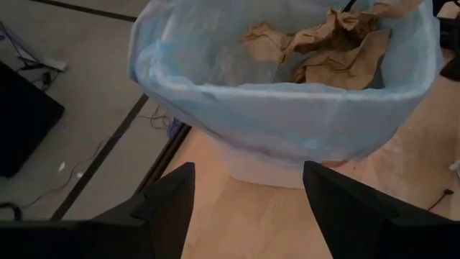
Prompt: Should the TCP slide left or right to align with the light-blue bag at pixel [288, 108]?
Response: The answer is right.

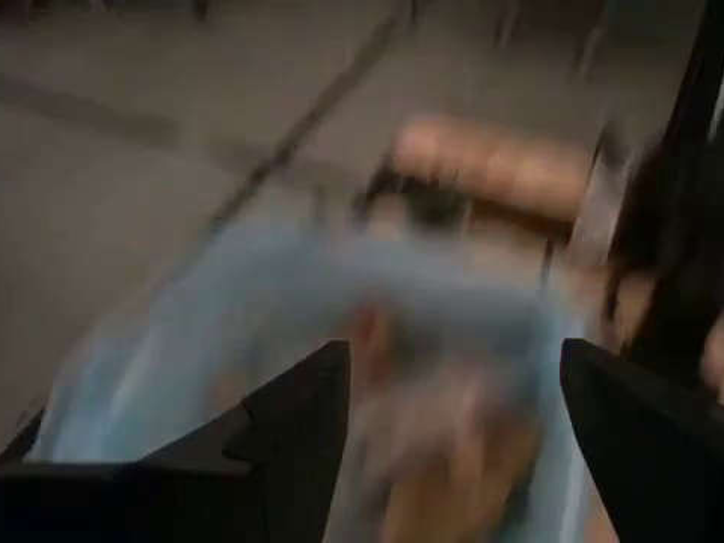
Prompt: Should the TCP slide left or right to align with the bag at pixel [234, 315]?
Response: The answer is left.

